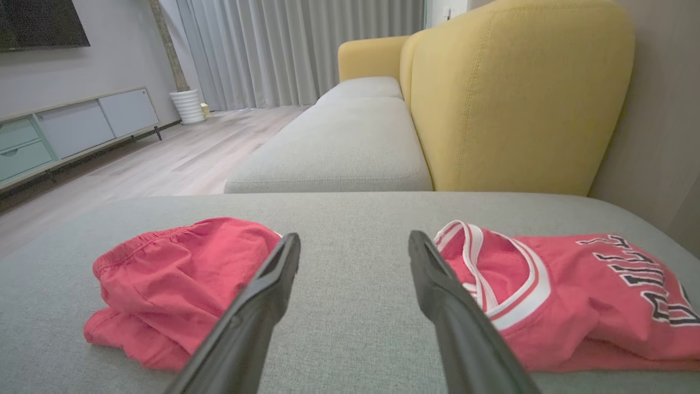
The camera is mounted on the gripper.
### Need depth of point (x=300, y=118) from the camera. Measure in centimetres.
About 121.7 cm.

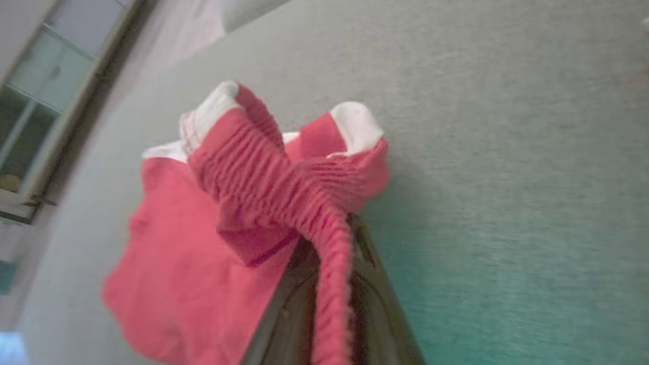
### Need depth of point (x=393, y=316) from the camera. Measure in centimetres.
About 6.4 cm.

